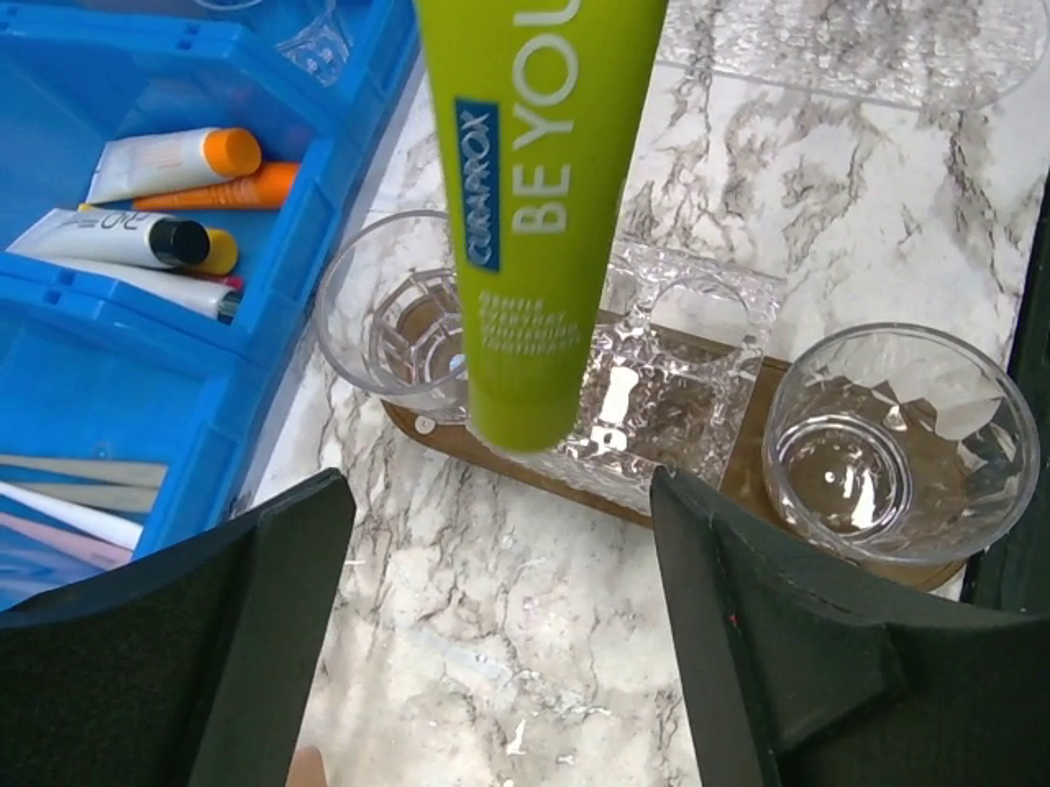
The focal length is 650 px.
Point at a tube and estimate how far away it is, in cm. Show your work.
Pixel: (184, 159)
Edge pixels: (166, 134), (175, 189)
Apparent size = √((175 − 166)² + (189 − 134)²) = 56 px
Physical size ≈ 3.3 cm
Distance = focal length × physical size ÷ apparent size = 650 × 3.3 ÷ 56 = 38.3 cm
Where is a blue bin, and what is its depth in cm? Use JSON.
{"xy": [115, 373], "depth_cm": 42.1}
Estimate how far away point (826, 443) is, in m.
0.30
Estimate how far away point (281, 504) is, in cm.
11.5
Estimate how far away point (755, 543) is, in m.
0.10
